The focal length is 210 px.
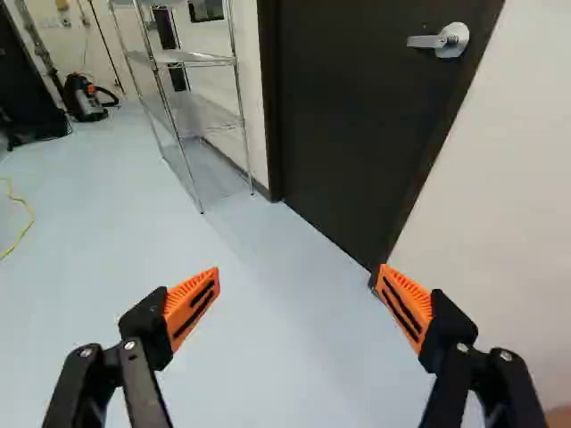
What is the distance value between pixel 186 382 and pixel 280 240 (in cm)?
77.1

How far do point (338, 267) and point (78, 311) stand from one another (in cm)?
126.9

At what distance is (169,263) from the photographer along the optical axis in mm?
1171

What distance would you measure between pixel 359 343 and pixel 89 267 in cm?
144.4

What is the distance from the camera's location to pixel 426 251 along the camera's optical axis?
79.8 cm

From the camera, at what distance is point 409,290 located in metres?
0.137

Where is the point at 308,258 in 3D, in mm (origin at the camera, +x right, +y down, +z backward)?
(82, 191, -1192)

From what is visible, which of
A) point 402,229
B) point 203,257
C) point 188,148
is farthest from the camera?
point 188,148

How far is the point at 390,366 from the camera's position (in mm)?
804

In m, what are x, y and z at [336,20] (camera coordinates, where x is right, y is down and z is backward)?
(0.150, -0.706, -0.726)

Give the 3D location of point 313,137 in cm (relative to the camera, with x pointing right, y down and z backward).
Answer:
(10.0, -43.0, -106.2)

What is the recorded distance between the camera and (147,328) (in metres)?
0.102

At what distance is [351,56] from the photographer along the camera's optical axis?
73.8 cm

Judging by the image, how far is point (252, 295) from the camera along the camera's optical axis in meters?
1.025

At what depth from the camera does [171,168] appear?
1.978m

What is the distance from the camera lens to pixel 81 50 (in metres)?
3.104

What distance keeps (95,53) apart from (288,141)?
4378 millimetres

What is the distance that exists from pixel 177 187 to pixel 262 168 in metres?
0.803

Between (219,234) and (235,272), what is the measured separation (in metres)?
0.314

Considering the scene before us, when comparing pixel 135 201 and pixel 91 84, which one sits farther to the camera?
pixel 91 84

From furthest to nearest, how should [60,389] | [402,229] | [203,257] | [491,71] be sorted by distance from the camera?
[203,257]
[402,229]
[491,71]
[60,389]

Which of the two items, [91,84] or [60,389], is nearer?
[60,389]

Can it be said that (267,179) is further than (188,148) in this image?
No
